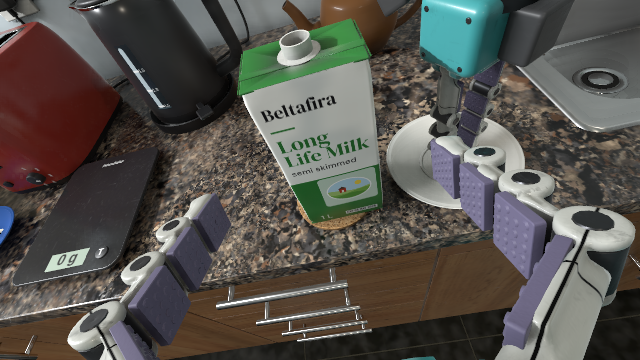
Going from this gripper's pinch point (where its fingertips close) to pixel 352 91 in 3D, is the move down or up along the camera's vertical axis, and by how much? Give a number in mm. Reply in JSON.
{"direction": "up", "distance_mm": 64}

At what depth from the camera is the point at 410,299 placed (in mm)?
659

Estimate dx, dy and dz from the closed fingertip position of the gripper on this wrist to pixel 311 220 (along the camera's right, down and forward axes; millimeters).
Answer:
(-12, 45, 175)

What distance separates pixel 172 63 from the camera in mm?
440

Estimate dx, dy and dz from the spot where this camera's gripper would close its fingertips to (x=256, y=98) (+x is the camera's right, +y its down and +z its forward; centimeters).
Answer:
(-4.5, -5.8, 3.7)

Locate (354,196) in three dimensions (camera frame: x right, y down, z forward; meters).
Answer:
(0.037, 0.018, 0.294)

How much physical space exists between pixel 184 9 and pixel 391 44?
0.49m

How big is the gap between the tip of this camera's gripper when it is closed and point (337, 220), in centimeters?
18.5

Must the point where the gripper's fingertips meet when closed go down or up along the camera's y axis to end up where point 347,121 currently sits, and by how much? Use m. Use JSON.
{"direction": "up", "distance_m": 0.048}

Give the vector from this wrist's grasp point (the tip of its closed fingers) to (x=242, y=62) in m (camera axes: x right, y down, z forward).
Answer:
(-0.060, -0.091, 0.058)

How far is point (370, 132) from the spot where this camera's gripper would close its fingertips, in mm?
94

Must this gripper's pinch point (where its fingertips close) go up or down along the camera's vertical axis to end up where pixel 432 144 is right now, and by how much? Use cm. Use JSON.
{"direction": "up", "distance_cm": 2.0}

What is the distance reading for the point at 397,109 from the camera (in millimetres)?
423

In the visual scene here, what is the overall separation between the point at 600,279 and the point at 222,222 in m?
0.15

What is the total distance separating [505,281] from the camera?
2.015ft

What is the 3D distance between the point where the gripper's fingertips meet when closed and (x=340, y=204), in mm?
157

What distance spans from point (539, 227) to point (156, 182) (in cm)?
50.2

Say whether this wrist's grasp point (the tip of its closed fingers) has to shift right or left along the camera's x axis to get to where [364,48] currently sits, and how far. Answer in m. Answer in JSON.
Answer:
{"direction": "right", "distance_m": 0.027}

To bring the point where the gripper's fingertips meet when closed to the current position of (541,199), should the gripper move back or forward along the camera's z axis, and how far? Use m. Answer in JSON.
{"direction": "back", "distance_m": 0.066}

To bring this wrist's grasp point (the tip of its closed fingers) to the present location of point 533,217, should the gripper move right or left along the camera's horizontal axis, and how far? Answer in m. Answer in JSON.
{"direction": "right", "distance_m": 0.058}
